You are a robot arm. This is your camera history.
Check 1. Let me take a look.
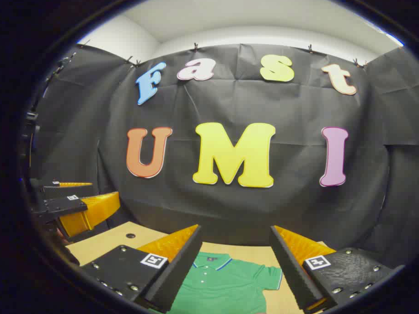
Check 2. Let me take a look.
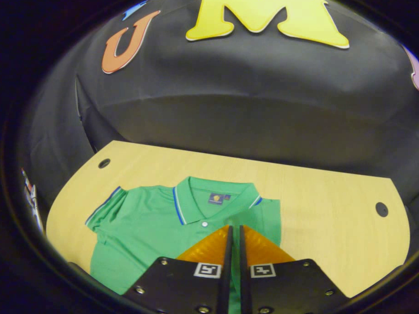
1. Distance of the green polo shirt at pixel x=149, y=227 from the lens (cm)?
23.0 cm
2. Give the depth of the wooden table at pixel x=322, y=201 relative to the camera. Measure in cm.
21.6 cm
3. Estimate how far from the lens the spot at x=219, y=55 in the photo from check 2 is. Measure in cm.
23.3 cm
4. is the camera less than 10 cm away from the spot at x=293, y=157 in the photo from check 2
No
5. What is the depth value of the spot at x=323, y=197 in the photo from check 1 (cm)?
47.9 cm
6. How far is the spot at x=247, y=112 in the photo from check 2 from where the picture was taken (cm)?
29.6 cm
